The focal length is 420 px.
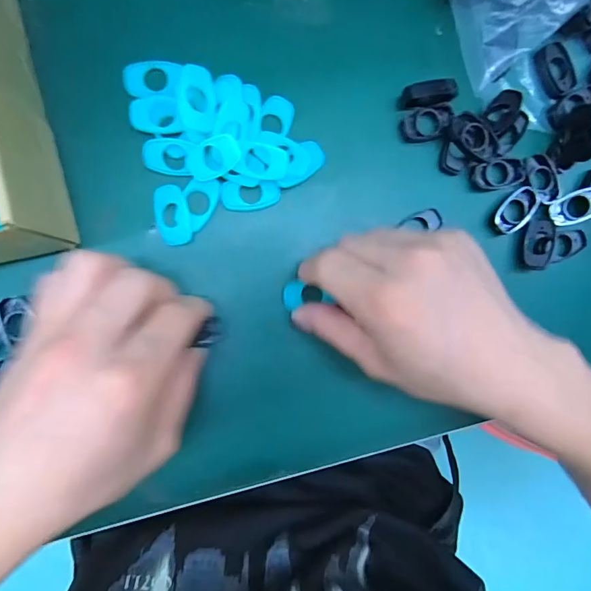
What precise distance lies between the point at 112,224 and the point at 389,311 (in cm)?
16.1

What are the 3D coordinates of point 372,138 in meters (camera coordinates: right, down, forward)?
(0.047, -0.095, 0.257)

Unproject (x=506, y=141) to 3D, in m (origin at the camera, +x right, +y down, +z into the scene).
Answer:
(0.130, -0.095, 0.261)

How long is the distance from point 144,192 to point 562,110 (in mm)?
261

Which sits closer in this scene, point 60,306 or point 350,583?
point 60,306

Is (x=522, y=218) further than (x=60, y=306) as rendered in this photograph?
Yes

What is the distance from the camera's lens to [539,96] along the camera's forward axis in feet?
0.880

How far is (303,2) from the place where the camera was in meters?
0.251

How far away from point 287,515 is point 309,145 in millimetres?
258

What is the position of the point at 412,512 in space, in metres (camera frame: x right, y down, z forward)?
(0.097, 0.181, 0.342)

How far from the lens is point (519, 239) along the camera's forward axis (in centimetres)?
26.3

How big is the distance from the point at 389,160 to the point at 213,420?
0.196m

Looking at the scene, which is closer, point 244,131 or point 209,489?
point 244,131

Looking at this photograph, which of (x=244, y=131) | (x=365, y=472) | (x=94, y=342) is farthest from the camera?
(x=365, y=472)

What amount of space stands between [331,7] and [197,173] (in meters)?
0.127

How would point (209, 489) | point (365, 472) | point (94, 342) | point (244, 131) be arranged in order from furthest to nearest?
point (365, 472) → point (209, 489) → point (244, 131) → point (94, 342)

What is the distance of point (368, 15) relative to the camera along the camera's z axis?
0.253 m

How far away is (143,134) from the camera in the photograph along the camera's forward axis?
235 mm

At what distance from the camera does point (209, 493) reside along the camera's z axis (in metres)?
0.255

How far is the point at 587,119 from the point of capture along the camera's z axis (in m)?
0.247

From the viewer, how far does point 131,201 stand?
0.781ft

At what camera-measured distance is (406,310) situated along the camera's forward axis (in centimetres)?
17.7

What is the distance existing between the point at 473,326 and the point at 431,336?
0.95 inches
